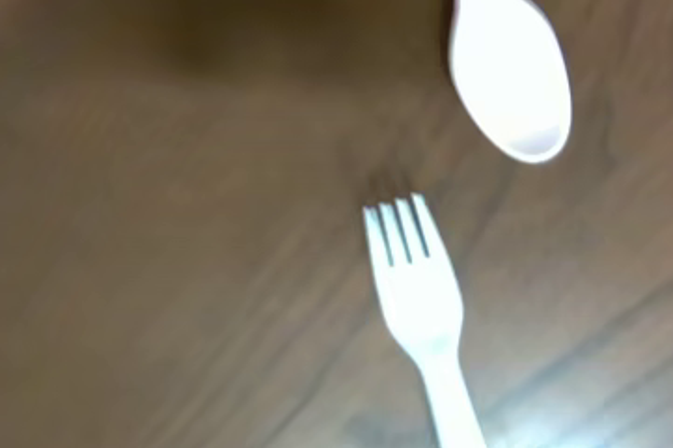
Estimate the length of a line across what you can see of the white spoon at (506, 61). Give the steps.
Physical size ≈ 3.3 cm
Endpoints: (452, 74), (559, 50)
Size in the image = sqrt((559 - 452)^2 + (74 - 50)^2) = 110 px
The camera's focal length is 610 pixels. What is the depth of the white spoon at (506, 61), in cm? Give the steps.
Distance from the camera = focal length * physical size / size in the image = 610 * 3.3 / 110 = 18.3 cm
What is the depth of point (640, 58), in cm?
18.1
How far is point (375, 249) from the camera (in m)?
0.198
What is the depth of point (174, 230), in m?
0.201
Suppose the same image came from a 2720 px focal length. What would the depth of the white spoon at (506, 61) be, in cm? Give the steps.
Distance from the camera = focal length * physical size / size in the image = 2720 * 3.3 / 110 = 81.6 cm
